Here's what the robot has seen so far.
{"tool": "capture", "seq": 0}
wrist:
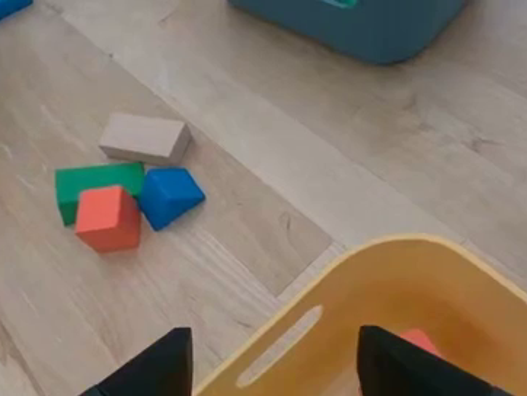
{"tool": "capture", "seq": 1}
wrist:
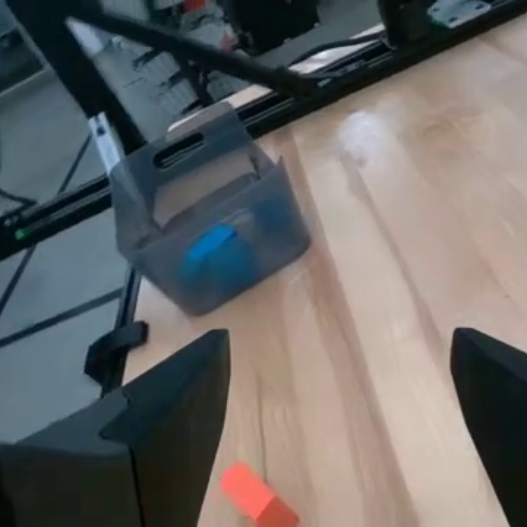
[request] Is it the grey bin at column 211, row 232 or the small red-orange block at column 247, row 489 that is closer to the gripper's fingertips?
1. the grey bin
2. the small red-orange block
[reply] 2
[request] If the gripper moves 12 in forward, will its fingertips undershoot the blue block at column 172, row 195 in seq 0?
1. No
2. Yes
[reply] 1
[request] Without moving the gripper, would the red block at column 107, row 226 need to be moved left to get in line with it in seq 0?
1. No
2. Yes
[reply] 1
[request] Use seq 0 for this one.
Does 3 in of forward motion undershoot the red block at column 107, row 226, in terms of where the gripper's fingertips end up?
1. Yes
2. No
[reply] 1
